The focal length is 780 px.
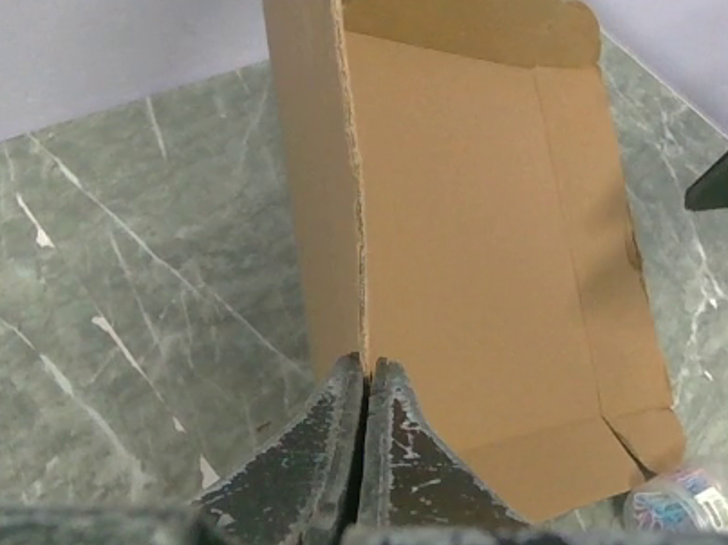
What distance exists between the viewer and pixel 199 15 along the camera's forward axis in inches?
23.55

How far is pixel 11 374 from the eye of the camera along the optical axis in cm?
45.3

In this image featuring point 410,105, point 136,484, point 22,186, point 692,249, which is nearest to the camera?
point 136,484

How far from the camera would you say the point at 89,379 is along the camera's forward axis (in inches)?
18.17

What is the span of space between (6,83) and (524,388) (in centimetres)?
39.4

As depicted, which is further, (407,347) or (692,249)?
(692,249)

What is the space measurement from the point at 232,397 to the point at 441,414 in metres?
0.128

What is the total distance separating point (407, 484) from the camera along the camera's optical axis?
8.6 cm

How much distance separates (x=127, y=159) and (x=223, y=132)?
7.6 cm

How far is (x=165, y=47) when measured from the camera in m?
0.596

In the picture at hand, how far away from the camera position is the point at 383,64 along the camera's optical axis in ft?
1.524

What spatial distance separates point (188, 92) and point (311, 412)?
55.0 centimetres

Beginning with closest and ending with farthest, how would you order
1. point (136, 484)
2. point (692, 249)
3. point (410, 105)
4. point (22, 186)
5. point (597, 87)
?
1. point (136, 484)
2. point (410, 105)
3. point (22, 186)
4. point (597, 87)
5. point (692, 249)

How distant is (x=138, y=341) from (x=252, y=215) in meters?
0.129

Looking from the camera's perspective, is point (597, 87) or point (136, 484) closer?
point (136, 484)

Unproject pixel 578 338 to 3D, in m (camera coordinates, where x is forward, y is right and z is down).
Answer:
(0.518, 0.146, 0.045)

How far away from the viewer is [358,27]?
1.483 ft

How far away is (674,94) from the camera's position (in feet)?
2.580

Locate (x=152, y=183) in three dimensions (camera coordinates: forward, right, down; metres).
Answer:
(0.561, -0.148, -0.063)

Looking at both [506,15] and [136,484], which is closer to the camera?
[136,484]

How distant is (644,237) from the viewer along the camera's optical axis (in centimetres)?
64.4

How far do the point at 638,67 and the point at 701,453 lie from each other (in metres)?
0.437

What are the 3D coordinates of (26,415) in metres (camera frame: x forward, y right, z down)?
(0.441, -0.187, 0.080)
